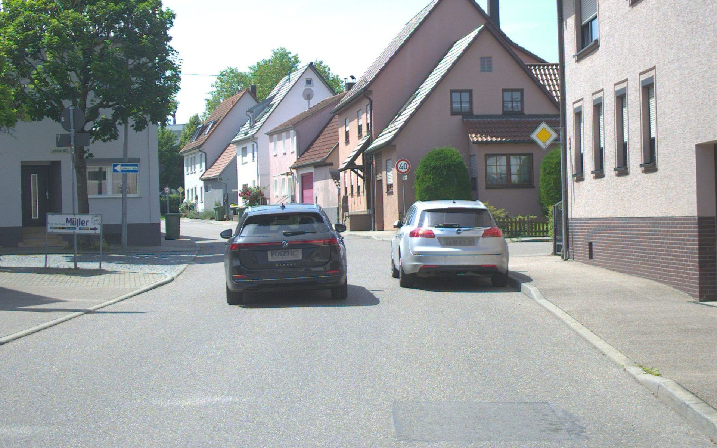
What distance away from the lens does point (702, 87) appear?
58.4ft

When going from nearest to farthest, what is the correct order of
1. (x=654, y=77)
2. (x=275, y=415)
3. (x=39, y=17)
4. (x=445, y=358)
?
(x=275, y=415), (x=445, y=358), (x=654, y=77), (x=39, y=17)

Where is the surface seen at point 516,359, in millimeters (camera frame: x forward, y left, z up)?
(11963, -1497, -1298)

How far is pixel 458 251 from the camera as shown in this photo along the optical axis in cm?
2073

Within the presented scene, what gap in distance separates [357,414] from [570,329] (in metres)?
6.15

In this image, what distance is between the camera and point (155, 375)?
11.4 meters

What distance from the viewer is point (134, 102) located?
36882 mm

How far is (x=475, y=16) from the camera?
56.0 metres

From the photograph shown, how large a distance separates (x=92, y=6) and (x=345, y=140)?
35.7m

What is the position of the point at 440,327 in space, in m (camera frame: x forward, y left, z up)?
(14.71, -0.97, -1.24)

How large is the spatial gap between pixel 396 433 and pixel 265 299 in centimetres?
1109

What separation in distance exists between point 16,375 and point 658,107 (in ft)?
39.8

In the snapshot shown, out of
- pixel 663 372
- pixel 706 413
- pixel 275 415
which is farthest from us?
pixel 663 372

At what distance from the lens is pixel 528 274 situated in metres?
22.2

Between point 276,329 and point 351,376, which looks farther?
point 276,329

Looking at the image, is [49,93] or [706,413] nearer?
[706,413]

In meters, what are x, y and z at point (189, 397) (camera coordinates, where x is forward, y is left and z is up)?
(9.89, 1.29, -1.37)

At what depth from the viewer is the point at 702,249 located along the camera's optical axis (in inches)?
707

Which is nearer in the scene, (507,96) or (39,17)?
(39,17)

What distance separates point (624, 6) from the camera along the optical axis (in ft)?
73.2

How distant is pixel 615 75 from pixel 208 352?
499 inches

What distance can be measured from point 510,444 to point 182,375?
417 cm

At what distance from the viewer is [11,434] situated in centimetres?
873
